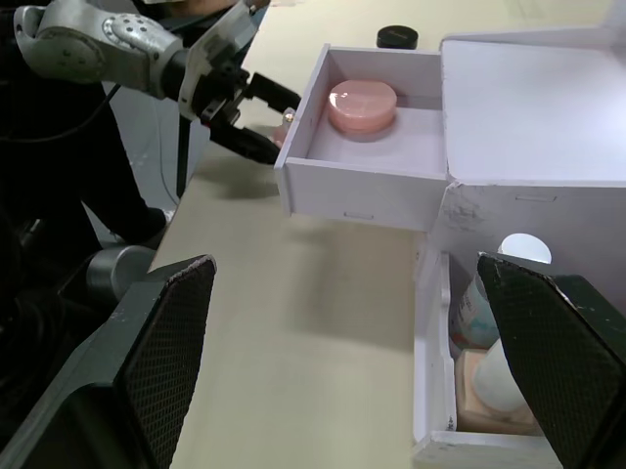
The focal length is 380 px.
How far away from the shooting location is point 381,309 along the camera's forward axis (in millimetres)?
294

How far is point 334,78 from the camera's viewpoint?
332mm

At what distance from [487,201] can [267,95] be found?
0.807 feet

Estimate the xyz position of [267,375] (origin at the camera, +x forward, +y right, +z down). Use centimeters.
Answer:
(26.8, -3.1, 10.2)

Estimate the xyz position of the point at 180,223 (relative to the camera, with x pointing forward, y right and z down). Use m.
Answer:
(0.361, -0.123, -0.006)

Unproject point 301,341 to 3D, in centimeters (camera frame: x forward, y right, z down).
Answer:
(28.2, -0.7, 8.2)

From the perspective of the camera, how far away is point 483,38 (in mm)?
294

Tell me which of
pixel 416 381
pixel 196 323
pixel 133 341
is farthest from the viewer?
pixel 416 381

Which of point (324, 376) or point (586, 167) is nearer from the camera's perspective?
point (586, 167)

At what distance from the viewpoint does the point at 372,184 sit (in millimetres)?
228

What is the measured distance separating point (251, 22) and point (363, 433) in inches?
12.75

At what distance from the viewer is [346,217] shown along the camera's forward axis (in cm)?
25.7

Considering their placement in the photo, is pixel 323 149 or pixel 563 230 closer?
pixel 563 230

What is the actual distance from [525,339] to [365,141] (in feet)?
0.780

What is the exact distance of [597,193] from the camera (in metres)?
0.190

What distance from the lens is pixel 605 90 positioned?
0.247 m

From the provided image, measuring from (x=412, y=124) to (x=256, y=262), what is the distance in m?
0.172

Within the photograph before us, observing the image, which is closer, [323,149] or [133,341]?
[133,341]

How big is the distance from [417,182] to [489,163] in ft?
0.131

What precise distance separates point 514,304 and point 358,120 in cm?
23.4

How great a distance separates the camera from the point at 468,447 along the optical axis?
17.5cm

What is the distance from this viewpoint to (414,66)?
0.311 m

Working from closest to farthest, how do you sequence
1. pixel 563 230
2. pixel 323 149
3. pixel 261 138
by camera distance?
pixel 563 230, pixel 323 149, pixel 261 138
